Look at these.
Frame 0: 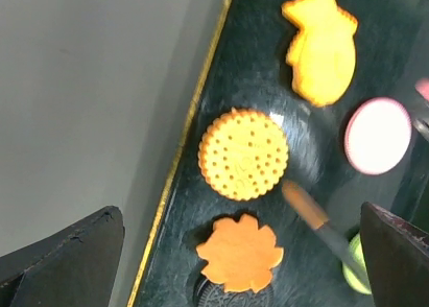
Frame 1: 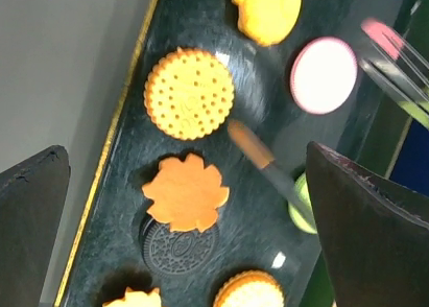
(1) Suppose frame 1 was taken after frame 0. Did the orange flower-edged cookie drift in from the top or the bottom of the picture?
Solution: the bottom
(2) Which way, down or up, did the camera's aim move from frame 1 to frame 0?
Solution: up
